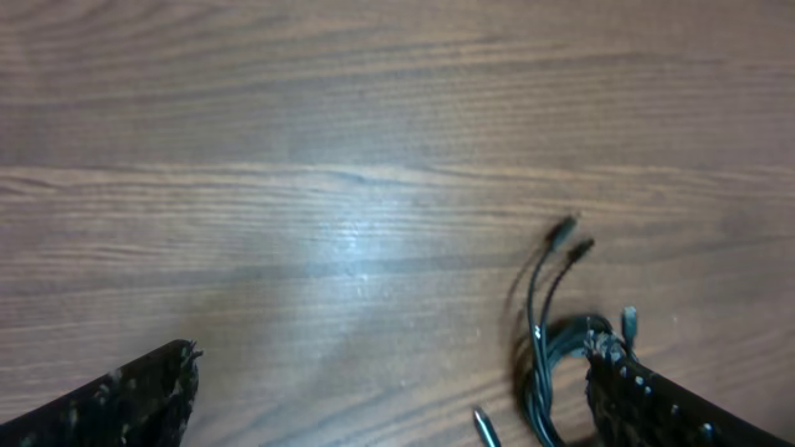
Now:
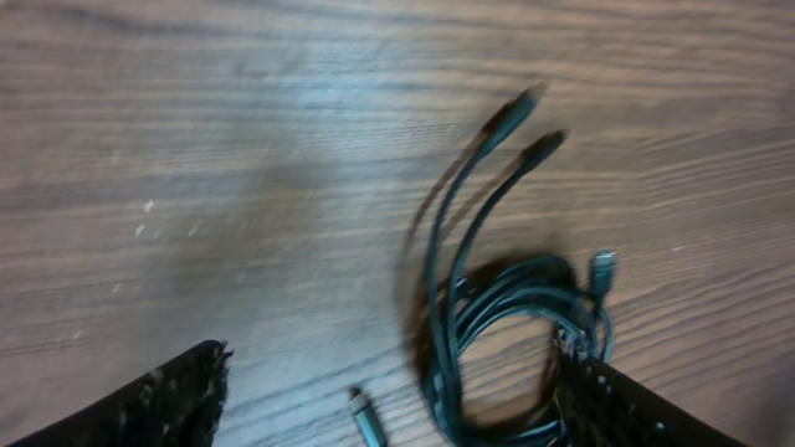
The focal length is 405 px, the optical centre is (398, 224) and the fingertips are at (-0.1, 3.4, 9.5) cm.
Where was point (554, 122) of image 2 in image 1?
[586, 234]
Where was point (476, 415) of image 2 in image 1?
[558, 433]
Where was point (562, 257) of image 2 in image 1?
[601, 318]
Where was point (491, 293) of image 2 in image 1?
[560, 339]
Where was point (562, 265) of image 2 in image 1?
[602, 322]
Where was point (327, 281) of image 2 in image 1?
[460, 329]
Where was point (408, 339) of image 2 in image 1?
[508, 372]
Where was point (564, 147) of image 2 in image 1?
[594, 249]
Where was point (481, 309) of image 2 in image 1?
[554, 350]
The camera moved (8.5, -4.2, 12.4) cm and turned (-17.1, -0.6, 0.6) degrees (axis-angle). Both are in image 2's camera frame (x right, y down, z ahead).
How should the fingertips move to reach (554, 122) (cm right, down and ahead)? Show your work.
Match in image 1: (586, 234)
Lens distortion: small
Corrected for the turn = (586, 234) rotated by (17.1, 0.6, -0.6) degrees = (598, 108)
Parallax in x = 598 - 554 = 44 px
Pixels from centre = 598 - 398 = 200 px
Depth = (focal length · move right - pixels from centre · move ahead) / parallax = (405 · 8.5 - 200 · 12.4) / 44 = (3442.5 - 2480) / 44 = 962.5 / 44 = 21.9 cm
Right of the camera = (x - centre x) · depth / focal length = (554 - 398) · 21.9 / 405 = 8.4 cm
Down from the camera = (y - centre y) · depth / focal length = (122 - 224) · 21.9 / 405 = -5.5 cm
Offset = (right, down, depth) - fingertips = (8.4, -5.5, 21.9) - (-0.1, 3.4, 9.5) = (8.5, -8.9, 12.4) cm
If I closed now, would that point be between the fingertips? no
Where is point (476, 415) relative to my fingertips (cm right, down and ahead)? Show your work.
Match in image 1: (558, 433)
Lens distortion: small
Corrected for the turn = (558, 433) rotated by (17.1, 0.6, -0.6) degrees = (549, 296)
Parallax in y = 296 - 415 = -119 px
Pixels from centre = 296 - 224 = 72 px
Depth = (focal length · move down - pixels from centre · move ahead) / parallax = (405 · (-4.2) - 72 · 12.4) / (-119) = (-1701 - 892.8) / (-119) = -2593.8 / (-119) = 21.8 cm
Right of the camera = (x - centre x) · depth / focal length = (476 - 398) · 21.8 / 405 = 4.2 cm
Down from the camera = (y - centre y) · depth / focal length = (415 - 224) · 21.8 / 405 = 10.3 cm
Offset = (right, down, depth) - fingertips = (4.2, 10.3, 21.8) - (-0.1, 3.4, 9.5) = (4.3, 6.9, 12.3) cm
If I closed now, would that point be between the fingertips? no
